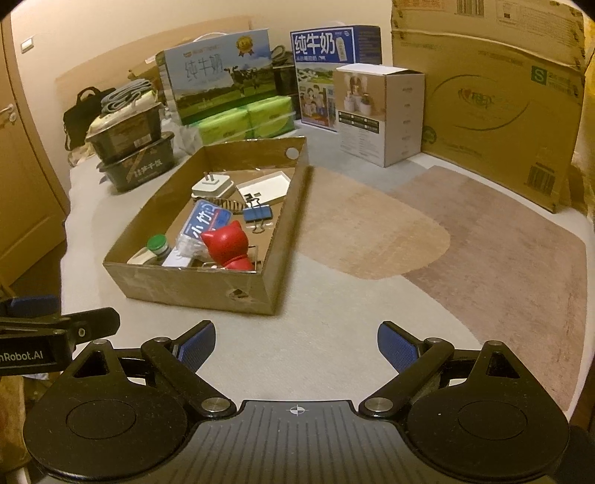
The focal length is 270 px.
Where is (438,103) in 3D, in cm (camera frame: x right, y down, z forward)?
(27.8, -30.2, 43.4)

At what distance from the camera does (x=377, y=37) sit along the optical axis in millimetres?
453

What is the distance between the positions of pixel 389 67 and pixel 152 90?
43.29 inches

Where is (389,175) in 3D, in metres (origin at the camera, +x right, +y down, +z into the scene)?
(0.166, -0.146, 0.464)

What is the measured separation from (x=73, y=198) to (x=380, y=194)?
855 millimetres

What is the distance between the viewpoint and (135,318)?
29.4cm

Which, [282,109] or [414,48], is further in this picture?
[282,109]

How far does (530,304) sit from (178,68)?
2.471ft

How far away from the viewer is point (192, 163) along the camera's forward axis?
471 mm

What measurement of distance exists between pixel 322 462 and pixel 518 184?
0.559m

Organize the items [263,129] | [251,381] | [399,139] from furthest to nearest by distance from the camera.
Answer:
[263,129], [399,139], [251,381]

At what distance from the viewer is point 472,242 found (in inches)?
12.75

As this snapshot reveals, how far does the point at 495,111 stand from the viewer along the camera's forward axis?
346mm

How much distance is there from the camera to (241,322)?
280 millimetres

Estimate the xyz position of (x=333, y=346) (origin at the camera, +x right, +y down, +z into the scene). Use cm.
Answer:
(3.5, 8.3, 25.1)

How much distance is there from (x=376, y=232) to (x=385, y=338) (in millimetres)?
259

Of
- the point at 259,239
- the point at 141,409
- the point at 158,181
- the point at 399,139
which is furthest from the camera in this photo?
the point at 158,181

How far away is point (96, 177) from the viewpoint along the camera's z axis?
70.2 centimetres

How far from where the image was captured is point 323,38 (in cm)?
48.7

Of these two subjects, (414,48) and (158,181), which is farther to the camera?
(158,181)

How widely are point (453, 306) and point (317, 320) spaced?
5.83 inches

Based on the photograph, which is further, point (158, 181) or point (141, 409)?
point (158, 181)

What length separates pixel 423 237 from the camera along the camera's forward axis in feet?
1.123
